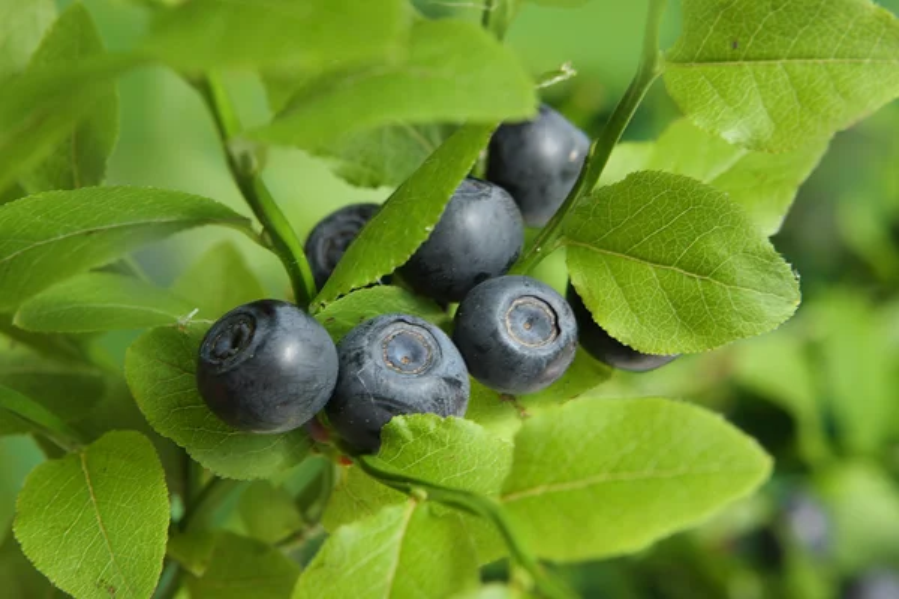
Prompt: Between the green stem at (259, 192) and the green foliage at (625, 473), how far is it (meters)? Roughly is fine.
Response: About 0.03 m.

Prompt: How wide is the green foliage at (625, 473), for grasping purposes (meters)? Roughly is fine.
Response: About 0.01 m.

Prompt: Give me the depth of the green foliage at (625, 473). I need it in meters. Roughly is fine.
Response: About 0.08 m.

